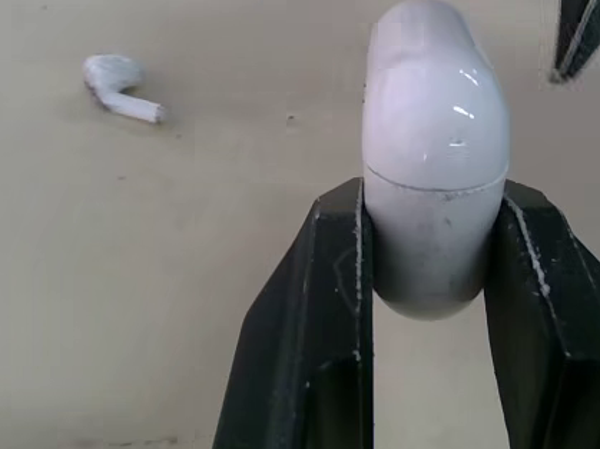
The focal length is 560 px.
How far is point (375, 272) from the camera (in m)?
0.084
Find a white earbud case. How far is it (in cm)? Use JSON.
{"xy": [434, 162], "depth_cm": 7.1}
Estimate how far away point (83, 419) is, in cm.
11.4
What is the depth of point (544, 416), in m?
0.063
